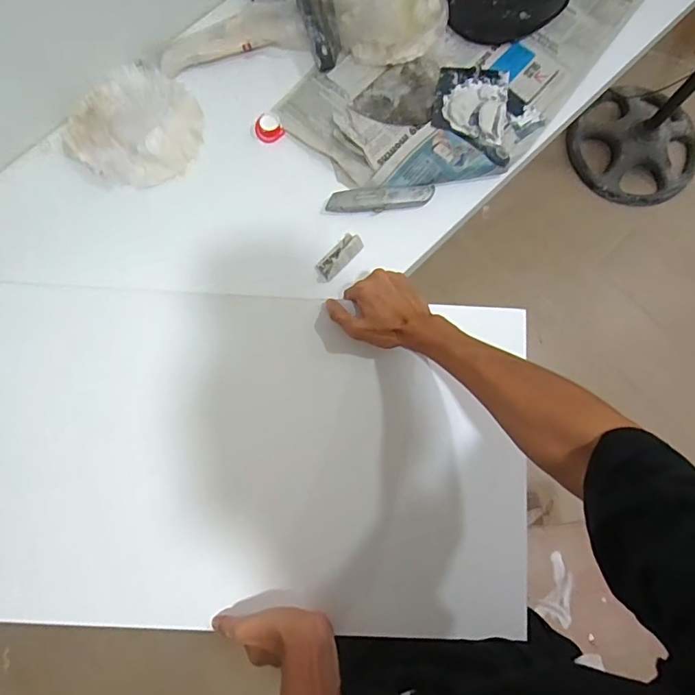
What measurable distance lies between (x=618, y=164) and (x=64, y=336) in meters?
1.60

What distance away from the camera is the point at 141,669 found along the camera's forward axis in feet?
4.42

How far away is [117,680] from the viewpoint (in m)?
1.32

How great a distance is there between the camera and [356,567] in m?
0.56

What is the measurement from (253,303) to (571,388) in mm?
378

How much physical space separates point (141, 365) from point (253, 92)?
1.392ft

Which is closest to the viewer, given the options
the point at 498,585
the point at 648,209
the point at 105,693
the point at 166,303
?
the point at 498,585

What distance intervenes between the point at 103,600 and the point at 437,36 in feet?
2.87

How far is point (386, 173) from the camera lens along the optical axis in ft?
2.15

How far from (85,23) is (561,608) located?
4.746 ft

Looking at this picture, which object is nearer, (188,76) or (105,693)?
(188,76)

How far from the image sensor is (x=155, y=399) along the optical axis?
62.7cm

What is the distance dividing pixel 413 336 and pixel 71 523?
1.561 ft

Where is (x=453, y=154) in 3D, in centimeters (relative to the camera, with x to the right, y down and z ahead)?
(14.3, -26.0, 64.7)

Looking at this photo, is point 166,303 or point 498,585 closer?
point 498,585

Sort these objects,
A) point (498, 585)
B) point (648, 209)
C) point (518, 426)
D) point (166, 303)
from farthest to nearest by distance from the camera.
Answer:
1. point (648, 209)
2. point (166, 303)
3. point (498, 585)
4. point (518, 426)

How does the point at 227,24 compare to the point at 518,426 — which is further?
the point at 227,24

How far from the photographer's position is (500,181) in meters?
0.68

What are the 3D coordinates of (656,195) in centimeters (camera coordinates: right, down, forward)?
(96.8, -47.6, 150.5)

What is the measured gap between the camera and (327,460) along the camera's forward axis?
0.59 m

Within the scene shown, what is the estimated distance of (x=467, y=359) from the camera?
0.48 metres

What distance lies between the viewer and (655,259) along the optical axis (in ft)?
4.80

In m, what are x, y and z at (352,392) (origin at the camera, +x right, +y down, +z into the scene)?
(0.006, 0.056, 0.595)
